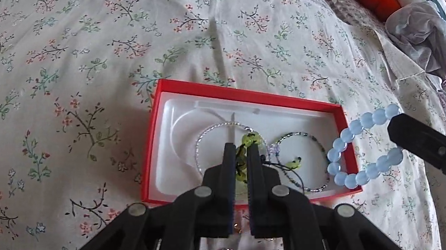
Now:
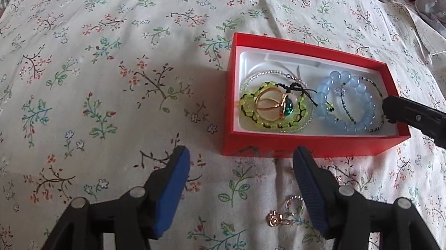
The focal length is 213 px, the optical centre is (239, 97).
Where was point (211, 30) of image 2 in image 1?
[148, 64]
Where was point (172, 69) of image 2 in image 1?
[103, 110]
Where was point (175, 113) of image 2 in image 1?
[101, 161]
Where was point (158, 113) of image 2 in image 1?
[86, 160]
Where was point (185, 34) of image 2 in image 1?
[122, 68]
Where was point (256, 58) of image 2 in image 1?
[185, 105]
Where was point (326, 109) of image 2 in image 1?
hidden
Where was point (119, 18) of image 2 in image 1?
[61, 45]
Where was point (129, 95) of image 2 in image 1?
[62, 137]
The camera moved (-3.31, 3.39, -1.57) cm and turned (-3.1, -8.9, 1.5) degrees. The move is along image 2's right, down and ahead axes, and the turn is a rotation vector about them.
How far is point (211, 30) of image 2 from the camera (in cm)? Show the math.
In image 1: (148, 64)
Lens distortion: too large to triangulate
Depth: about 24.8 cm
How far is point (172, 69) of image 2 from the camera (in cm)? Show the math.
In image 1: (103, 110)
Lens distortion: too large to triangulate
Depth: about 20.6 cm
